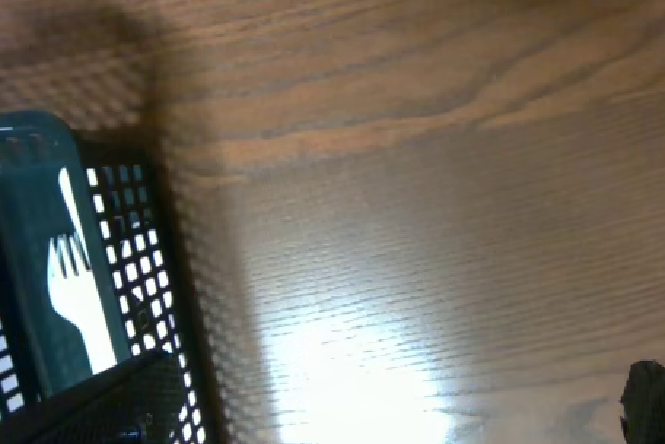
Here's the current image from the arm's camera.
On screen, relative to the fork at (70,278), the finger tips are lower.
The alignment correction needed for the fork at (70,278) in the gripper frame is 195 mm to the left and 76 mm down.
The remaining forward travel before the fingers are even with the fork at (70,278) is 165 mm.
